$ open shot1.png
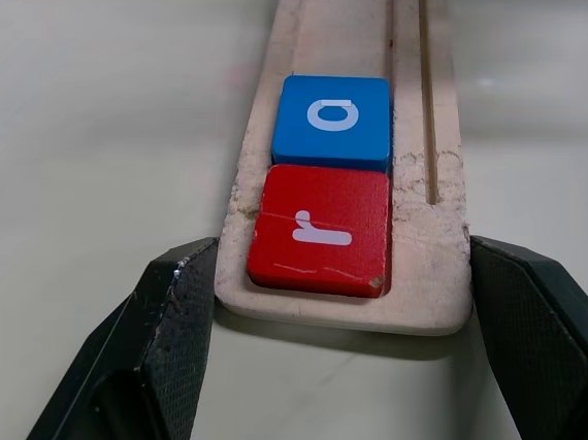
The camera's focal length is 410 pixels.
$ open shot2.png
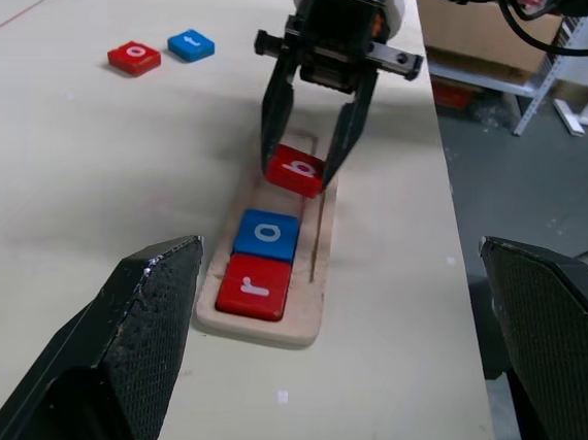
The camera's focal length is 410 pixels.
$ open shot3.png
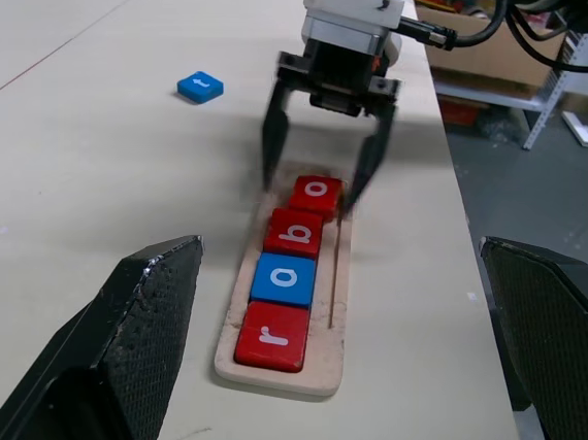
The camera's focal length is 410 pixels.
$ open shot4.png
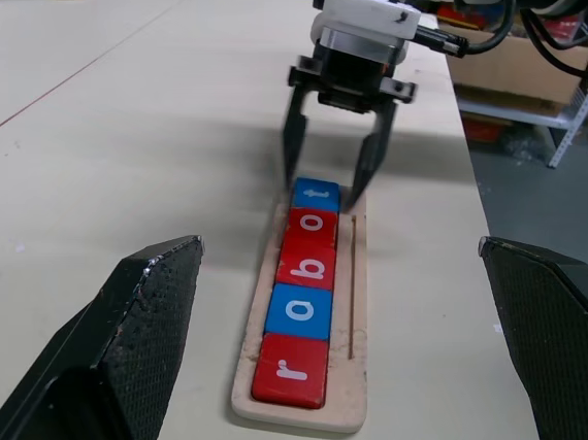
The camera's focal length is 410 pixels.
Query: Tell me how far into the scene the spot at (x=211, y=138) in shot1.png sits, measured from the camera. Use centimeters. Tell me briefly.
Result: Looks like 14.4 cm.
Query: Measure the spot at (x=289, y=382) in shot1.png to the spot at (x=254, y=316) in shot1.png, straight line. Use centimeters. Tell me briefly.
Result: Close to 1.9 cm.
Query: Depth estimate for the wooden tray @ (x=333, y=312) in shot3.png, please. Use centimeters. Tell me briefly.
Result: Approximately 22.3 cm.
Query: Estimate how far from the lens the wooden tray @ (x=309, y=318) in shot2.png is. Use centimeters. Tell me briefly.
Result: That's 20.9 cm.
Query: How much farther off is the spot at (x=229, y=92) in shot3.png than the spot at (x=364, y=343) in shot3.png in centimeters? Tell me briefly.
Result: Close to 18.5 cm.
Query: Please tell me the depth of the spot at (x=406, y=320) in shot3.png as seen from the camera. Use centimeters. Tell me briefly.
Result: It's about 22.9 cm away.
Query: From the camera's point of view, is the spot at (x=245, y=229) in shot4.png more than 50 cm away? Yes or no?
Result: no
